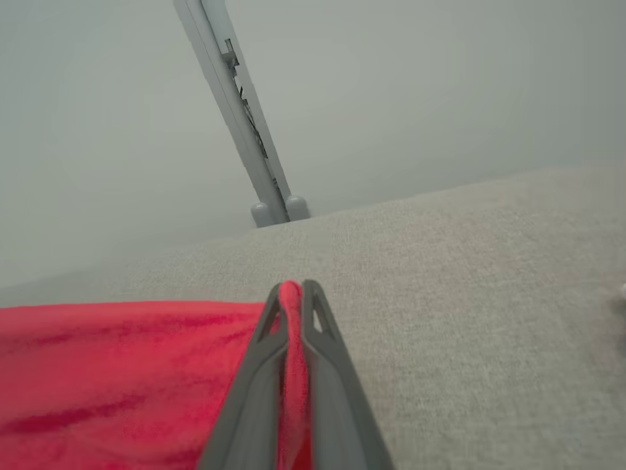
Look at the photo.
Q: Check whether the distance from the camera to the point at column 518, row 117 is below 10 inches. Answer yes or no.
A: No
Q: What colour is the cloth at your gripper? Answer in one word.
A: Red
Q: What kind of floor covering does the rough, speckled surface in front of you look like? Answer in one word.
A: Carpet
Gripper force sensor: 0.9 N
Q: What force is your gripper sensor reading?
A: 0.9 N
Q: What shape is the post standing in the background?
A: It is long, straight and narrow.
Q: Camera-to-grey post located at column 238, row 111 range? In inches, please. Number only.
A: 21.7
